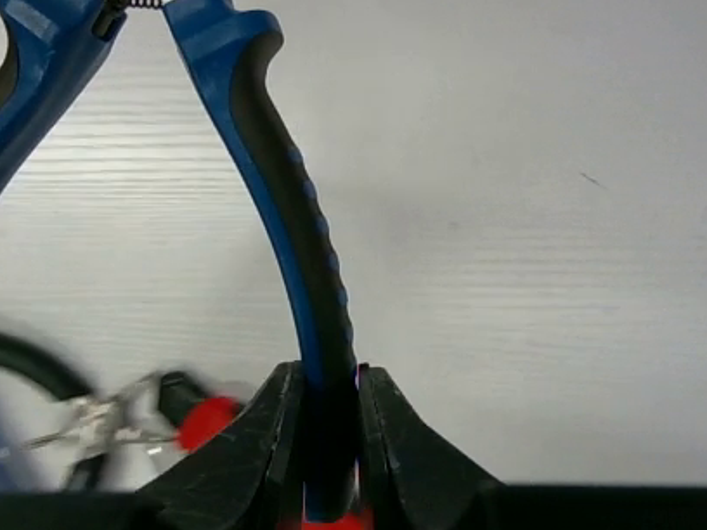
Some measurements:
In this image, pixel x=193, y=444 is behind the blue-handled pliers near x=276, y=167 by roughly 12.7 cm.
The distance from the camera to pixel x=333, y=170 is 27.3 cm.
Checking pixel x=415, y=461 against pixel x=643, y=45, the one with less depth is pixel x=415, y=461.
